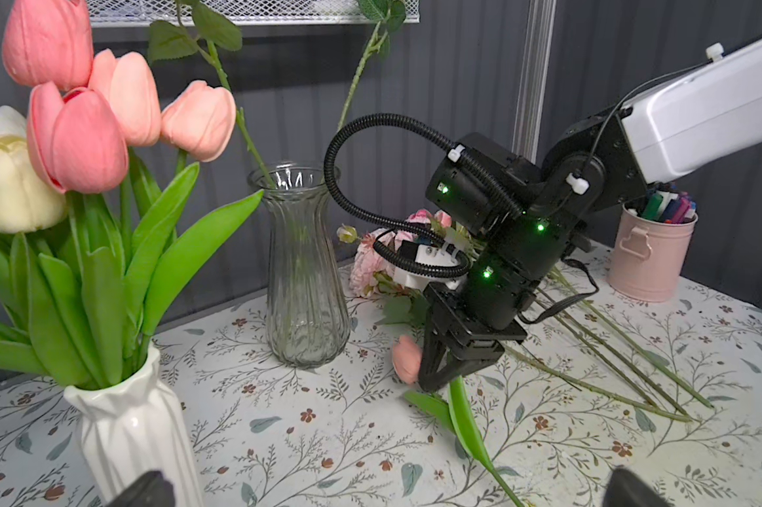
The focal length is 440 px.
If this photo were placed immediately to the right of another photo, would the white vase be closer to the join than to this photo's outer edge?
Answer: yes
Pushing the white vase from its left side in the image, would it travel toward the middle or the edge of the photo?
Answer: the middle
